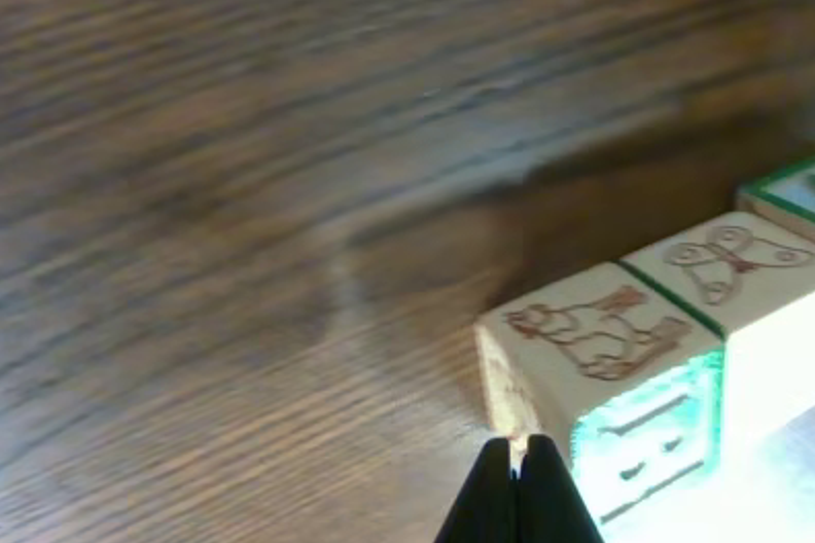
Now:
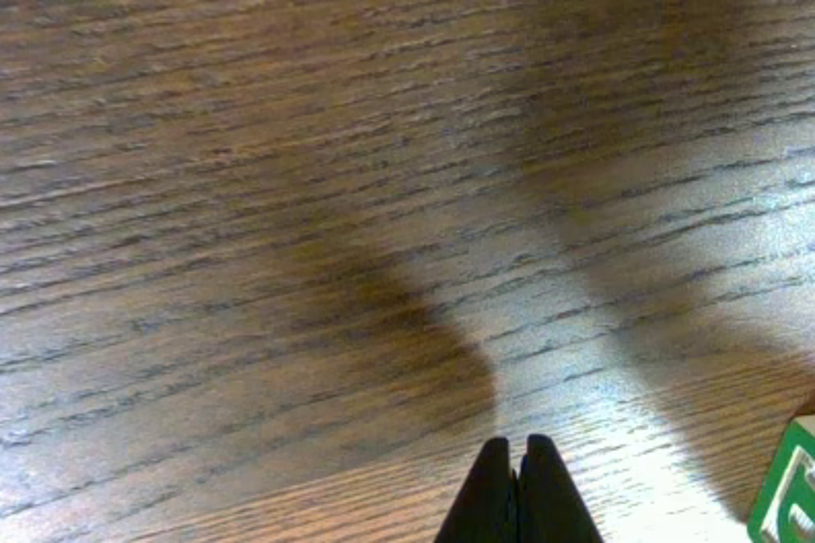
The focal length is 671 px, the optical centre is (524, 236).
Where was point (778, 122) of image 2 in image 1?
[342, 44]
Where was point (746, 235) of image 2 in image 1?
[354, 172]
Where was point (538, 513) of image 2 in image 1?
on the gripper
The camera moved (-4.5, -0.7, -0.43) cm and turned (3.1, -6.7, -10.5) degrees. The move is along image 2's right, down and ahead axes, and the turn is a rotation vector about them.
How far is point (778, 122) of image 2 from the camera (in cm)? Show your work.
Same point in image 1: (342, 44)
Lens distortion: small
Without the rotation = (342, 44) rotated by (-3.1, 6.7, 10.5) degrees = (459, 64)
Disparity in x = 459 - 778 = -319 px
Pixels from centre = 459 - 524 = -65 px
Depth = (focal length * move right - pixels from centre * move ahead) / disparity = (671 * (-4.5) - (-65) * (-0.43)) / (-319) = (-3019.5 - 27.95) / (-319) = -3047.45 / (-319) = 9.6 cm
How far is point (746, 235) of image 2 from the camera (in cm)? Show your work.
Same point in image 1: (354, 172)
Lens distortion: small
Without the rotation = (354, 172) rotated by (-3.1, 6.7, 10.5) degrees = (446, 187)
Disparity in x = 446 - 746 = -300 px
Pixels from centre = 446 - 524 = -78 px
Depth = (focal length * move right - pixels from centre * move ahead) / disparity = (671 * (-4.5) - (-78) * (-0.43)) / (-300) = (-3019.5 - 33.54) / (-300) = -3053.04 / (-300) = 10.2 cm
